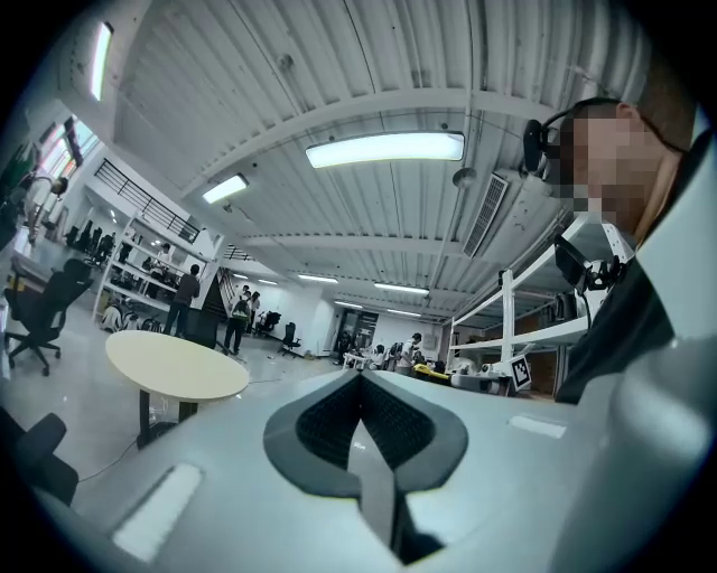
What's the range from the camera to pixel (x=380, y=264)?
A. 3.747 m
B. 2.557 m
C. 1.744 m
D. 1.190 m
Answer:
A
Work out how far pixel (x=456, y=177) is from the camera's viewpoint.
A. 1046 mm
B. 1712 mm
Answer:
A
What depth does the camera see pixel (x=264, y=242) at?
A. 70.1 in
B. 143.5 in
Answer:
B
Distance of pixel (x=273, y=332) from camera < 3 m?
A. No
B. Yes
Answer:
A
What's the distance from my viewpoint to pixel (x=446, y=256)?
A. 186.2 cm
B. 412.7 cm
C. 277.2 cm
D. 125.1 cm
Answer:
C
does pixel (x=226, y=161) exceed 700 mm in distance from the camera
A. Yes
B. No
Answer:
A
